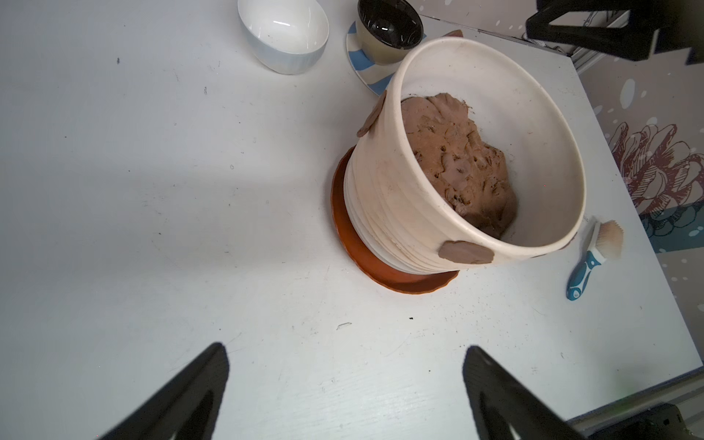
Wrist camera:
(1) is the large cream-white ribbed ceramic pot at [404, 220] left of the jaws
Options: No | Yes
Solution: No
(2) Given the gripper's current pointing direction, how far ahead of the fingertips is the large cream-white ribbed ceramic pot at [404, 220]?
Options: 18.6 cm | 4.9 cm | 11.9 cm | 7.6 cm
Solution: 11.9 cm
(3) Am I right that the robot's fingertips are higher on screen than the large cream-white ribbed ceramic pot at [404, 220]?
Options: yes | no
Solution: no
